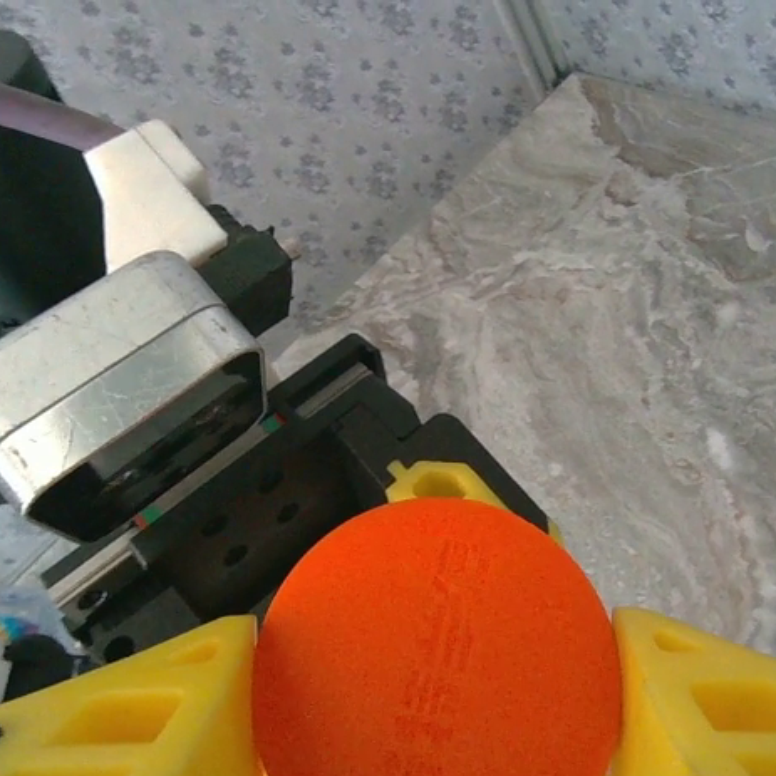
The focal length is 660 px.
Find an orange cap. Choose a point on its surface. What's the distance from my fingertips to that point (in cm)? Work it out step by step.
Where the fingertips would meet: at (433, 650), depth ≈ 9.3 cm
Orange cap: at (436, 666), depth ≈ 8.1 cm
Ahead = object depth − fingertip depth = 8.1 − 9.3 = -1.2 cm
Right of the fingertips ≈ 0.0 cm
Down from the fingertips ≈ -0.3 cm
Total distance = √(ahead² + right² + down²) = √((-1.2)² + 0.0² + (-0.3)²) = 1.2 cm
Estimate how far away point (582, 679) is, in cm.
8.0
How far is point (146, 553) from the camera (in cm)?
14.2
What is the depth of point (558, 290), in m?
0.579
